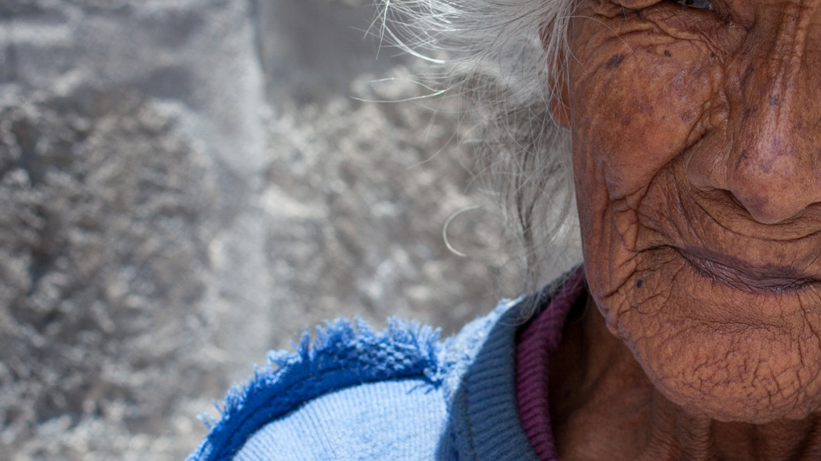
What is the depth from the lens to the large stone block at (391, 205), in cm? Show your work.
Opposite edges: (401, 65), (401, 317)
Real size across the view ≈ 10.3 cm
Size in the image = 317 - 65 = 252 px
Focal length ≈ 3590 px
Distance = focal length · real size / size in the image = 3590 · 10.3 / 252 = 146.7 cm
